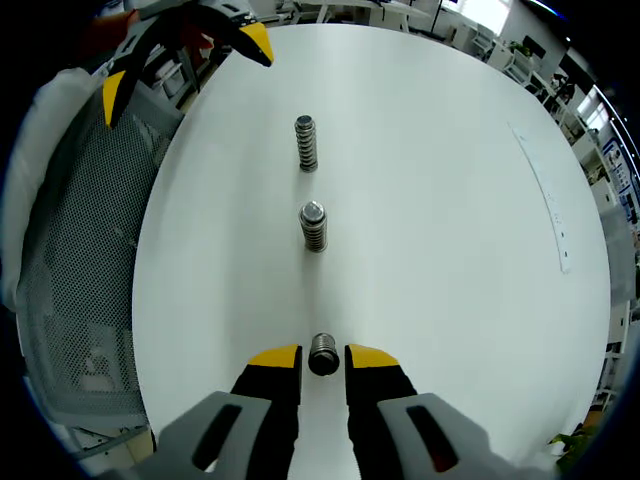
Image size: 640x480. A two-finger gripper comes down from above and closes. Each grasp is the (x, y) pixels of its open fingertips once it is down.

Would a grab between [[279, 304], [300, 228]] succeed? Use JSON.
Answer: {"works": false, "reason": "finger_hits_object"}

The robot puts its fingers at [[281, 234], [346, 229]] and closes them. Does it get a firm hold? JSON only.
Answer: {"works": true}

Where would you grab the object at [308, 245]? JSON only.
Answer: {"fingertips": [[286, 234], [341, 228]]}

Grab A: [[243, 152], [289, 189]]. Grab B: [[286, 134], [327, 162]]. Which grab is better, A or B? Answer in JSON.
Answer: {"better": "B", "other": "misses"}

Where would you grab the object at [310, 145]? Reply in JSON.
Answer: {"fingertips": [[285, 149], [330, 144]]}

